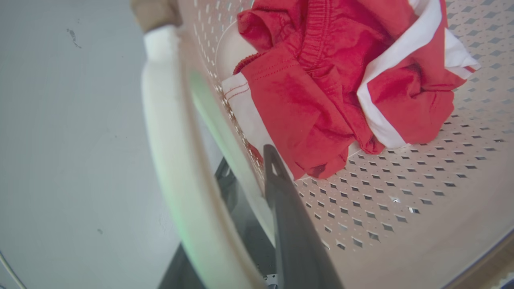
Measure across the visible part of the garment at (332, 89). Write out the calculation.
Physical size ≈ 24.5 cm
Opposite edges: (223, 89), (452, 89)
Size in pixels = 452 - 223 = 229 px
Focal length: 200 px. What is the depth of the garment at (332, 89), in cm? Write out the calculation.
Depth = focal length × physical size / size in pixels = 200 × 24.5 / 229 = 21.4 cm
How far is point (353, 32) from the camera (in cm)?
18.4
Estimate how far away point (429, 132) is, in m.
0.205
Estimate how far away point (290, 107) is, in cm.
20.8
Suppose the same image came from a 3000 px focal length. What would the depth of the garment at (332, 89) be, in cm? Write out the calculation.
Depth = focal length × physical size / size in pixels = 3000 × 24.5 / 229 = 321.0 cm
